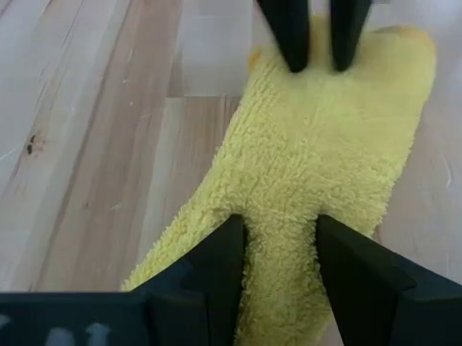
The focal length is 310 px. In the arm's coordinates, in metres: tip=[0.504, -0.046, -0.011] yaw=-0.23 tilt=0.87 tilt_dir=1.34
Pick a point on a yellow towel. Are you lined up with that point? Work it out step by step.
Yellow towel: pixel (322, 163)
Spot straight below the gripper: (276, 230)
Error right in the image ≈ 0.016 m
Error up in the image ≈ 0.019 m
Image right, in the arm's axes = (cos(yaw), sin(yaw)) = (cos(-0.23), sin(-0.23)) = (0.974, -0.228)
Image up, in the arm's axes = (-sin(yaw), cos(yaw)) = (0.228, 0.974)
Move = error right * image right + error up * image up = 0.016 * (0.974, -0.228) + 0.019 * (0.228, 0.974) = (0.020, 0.015) m
New position = tip + move = (0.504, -0.046) + (0.020, 0.015) = (0.524, -0.031) m
Distance to move = sqrt(0.020^2 + 0.015^2) = 0.025 m
Lined up (within 0.02 m)? 0.025 >= 0.02, so no
